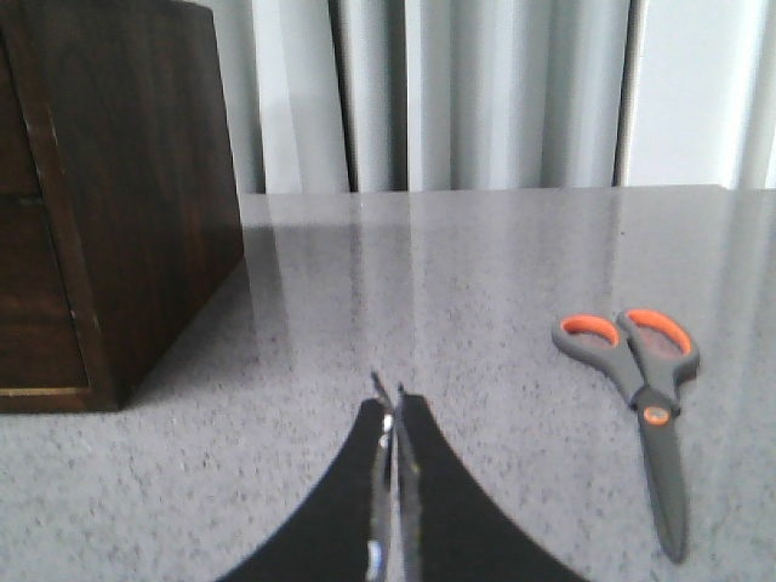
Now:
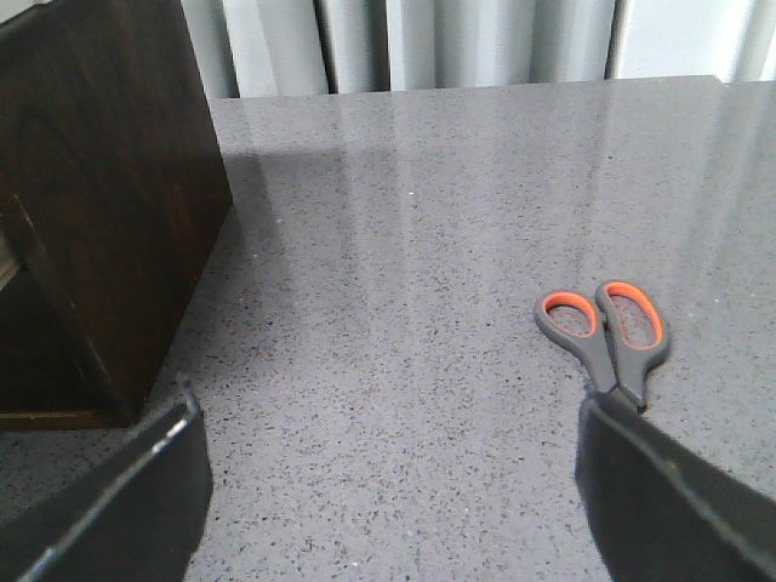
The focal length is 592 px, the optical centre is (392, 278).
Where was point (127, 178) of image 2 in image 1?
[150, 167]
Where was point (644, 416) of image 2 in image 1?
[680, 418]
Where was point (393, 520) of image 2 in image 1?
hidden
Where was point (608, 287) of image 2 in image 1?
[629, 314]
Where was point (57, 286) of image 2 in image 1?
[62, 224]
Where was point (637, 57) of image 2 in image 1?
[642, 170]
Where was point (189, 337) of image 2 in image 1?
[186, 348]
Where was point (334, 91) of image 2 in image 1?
[355, 190]
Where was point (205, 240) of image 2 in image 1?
[216, 275]
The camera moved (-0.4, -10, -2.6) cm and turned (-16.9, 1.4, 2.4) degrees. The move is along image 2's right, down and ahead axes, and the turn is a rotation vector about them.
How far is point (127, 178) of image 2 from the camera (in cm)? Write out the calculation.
Same point in image 1: (150, 167)
Lens distortion: small
Corrected for the turn = (150, 167) rotated by (16.9, -1.4, -2.4) degrees = (97, -20)
Disparity in y = -20 − 178 = -198 px
Pixels from centre = -20 − 278 = -298 px
Depth = (focal length × move down − pixels from centre × move ahead) ÷ disparity = (592 × (-10) − (-298) × (-2.6)) ÷ (-198) = (-5920 − 774.8) ÷ (-198) = -6694.8 ÷ (-198) = 33.8 cm
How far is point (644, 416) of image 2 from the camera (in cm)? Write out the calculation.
Same point in image 1: (680, 418)
Lens distortion: small
Corrected for the turn = (680, 418) rotated by (16.9, -1.4, -2.4) degrees = (658, 229)
Disparity in y = 229 − 416 = -187 px
Pixels from centre = 229 − 278 = -49 px
Depth = (focal length × move down − pixels from centre × move ahead) ÷ disparity = (592 × (-10) − (-49) × (-2.6)) ÷ (-187) = (-5920 − 127.4) ÷ (-187) = -6047.4 ÷ (-187) = 32.3 cm
